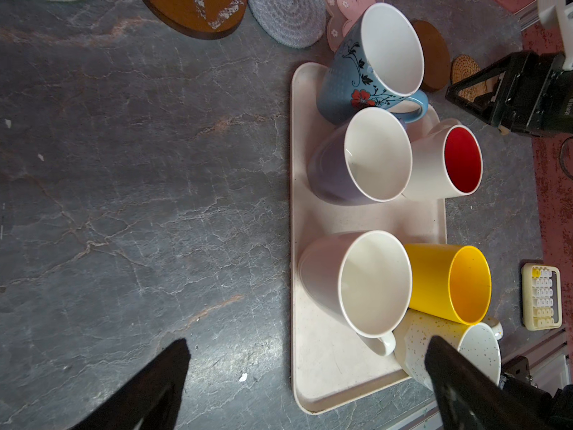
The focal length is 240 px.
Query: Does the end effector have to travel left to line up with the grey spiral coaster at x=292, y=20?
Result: yes
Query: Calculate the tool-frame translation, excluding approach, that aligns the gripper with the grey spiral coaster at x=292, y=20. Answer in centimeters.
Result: Move the gripper 1.8 centimeters left and 15.2 centimeters up.
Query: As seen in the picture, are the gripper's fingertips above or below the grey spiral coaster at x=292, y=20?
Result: The gripper's fingertips appear below the grey spiral coaster at x=292, y=20 in the picture.
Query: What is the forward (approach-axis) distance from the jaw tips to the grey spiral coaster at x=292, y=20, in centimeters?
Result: About 30.1 centimeters, forward only.
